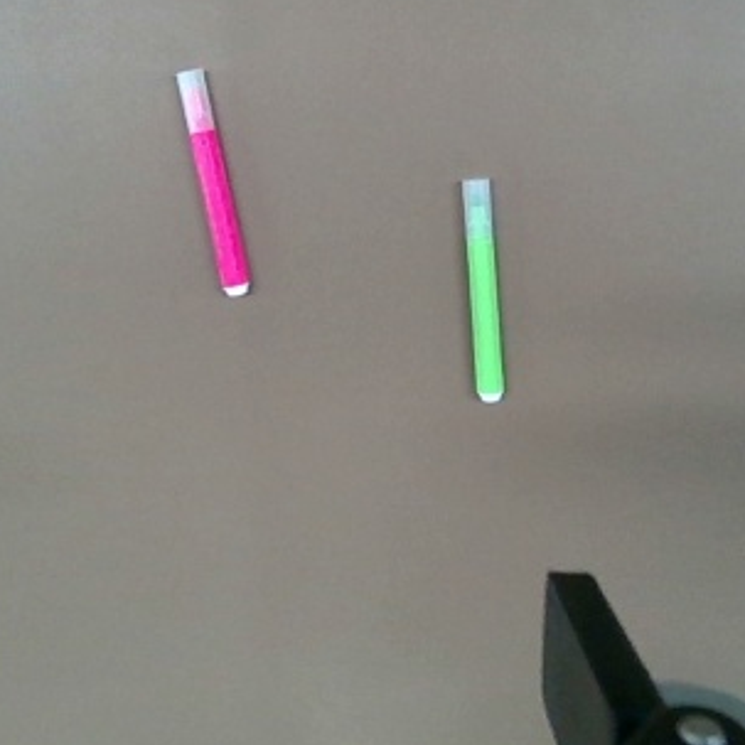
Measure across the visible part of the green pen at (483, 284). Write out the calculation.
Physical size ≈ 13.2 cm
Endpoints: (476, 180), (491, 401)
Size in the image = √((491 - 476)² + (401 - 180)²) = 222 px
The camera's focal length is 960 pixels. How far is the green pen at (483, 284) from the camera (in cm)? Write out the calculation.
Distance = focal length · physical size / size in the image = 960 · 13.2 / 222 = 57.1 cm
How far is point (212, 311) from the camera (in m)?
0.573
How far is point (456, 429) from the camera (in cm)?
57.8
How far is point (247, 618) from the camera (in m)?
0.600
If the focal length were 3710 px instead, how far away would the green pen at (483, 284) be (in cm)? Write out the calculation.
Distance = focal length · physical size / size in the image = 3710 · 13.2 / 222 = 220.6 cm
